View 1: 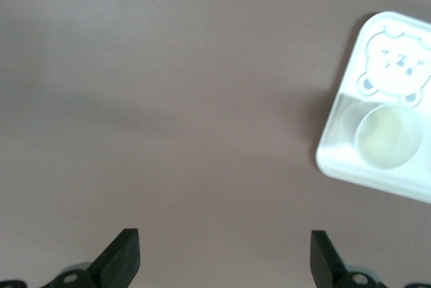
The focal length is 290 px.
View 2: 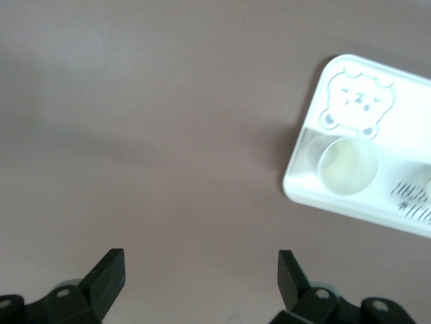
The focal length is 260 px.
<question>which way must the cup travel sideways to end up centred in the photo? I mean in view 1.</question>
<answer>left</answer>
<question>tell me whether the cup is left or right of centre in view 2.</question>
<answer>right</answer>
